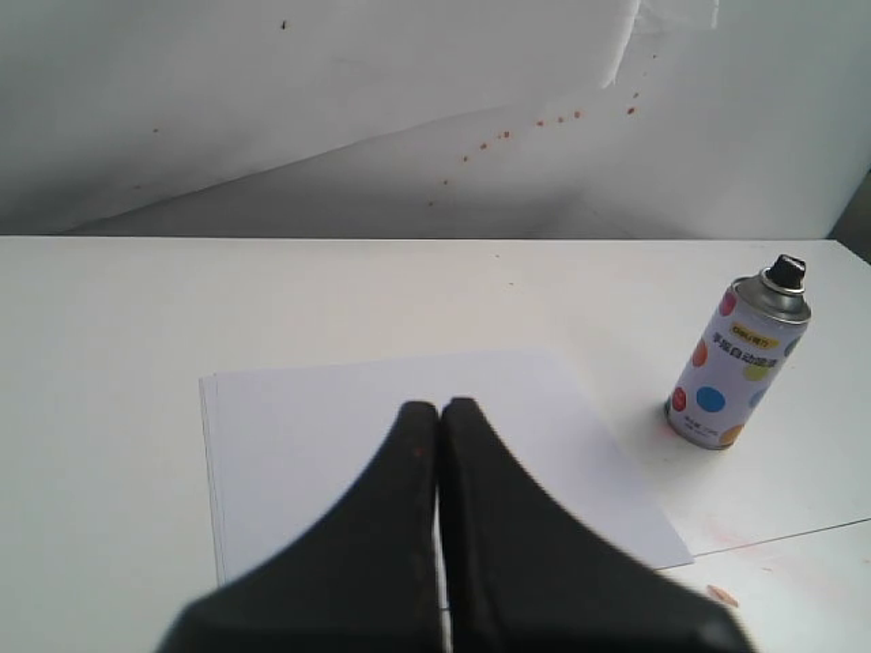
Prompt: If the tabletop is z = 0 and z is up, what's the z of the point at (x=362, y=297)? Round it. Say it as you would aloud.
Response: zero centimetres

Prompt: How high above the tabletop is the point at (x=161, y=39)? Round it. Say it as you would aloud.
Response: sixteen centimetres

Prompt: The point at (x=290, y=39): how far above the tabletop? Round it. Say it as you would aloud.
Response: seventeen centimetres

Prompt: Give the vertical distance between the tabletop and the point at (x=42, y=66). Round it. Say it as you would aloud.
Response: twelve centimetres

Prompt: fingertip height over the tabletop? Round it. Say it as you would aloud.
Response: twenty-seven centimetres

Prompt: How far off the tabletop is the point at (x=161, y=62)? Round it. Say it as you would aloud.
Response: fourteen centimetres

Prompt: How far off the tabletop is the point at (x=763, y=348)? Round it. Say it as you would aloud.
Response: eleven centimetres

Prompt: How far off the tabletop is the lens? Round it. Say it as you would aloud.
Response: thirty-seven centimetres

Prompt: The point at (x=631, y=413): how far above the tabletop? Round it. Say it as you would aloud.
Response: zero centimetres

